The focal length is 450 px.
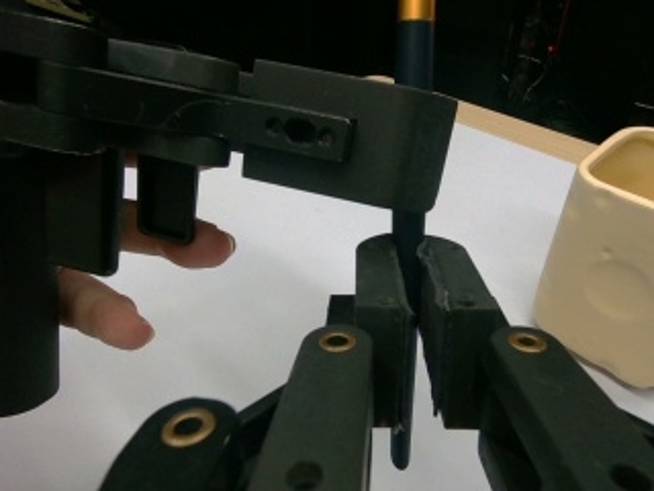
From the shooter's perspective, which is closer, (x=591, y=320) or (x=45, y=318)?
(x=45, y=318)

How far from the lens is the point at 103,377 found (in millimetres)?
262

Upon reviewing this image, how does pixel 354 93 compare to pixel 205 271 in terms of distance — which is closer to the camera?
pixel 354 93

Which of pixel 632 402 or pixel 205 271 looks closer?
pixel 632 402

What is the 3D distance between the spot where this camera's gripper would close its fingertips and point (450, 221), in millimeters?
258

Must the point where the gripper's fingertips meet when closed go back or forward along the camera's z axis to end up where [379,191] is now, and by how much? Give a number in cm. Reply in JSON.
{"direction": "back", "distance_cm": 2.2}

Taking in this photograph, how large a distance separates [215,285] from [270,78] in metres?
0.243

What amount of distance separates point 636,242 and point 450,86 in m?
1.580

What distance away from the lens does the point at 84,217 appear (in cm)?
12.6

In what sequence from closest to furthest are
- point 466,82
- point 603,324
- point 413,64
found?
point 413,64 < point 603,324 < point 466,82

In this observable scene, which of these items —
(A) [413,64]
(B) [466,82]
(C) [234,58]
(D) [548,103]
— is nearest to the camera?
(A) [413,64]

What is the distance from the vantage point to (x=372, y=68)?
5.015 feet

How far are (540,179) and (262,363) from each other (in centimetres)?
30.2

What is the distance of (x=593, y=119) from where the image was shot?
178.5 centimetres

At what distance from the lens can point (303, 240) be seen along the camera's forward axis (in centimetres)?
34.6

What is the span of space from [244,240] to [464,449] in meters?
0.218

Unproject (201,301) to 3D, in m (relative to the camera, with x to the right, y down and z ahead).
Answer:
(-0.082, 0.037, 0.303)

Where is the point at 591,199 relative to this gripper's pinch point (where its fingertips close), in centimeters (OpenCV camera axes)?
(10.0, -2.7, 7.9)

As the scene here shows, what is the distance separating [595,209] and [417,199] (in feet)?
0.467

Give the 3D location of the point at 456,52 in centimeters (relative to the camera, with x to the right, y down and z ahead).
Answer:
(45.9, -68.3, 152.7)

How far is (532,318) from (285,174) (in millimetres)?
231

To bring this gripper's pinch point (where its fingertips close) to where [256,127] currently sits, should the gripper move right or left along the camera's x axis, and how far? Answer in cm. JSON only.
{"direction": "left", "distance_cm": 3.3}

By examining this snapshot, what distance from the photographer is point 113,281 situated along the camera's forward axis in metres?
0.325

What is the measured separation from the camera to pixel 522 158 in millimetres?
428

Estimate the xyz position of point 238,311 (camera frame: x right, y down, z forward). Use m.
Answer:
(-0.056, 0.043, 0.293)

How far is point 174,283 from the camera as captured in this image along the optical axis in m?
0.319

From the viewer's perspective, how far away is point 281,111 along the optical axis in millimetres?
86
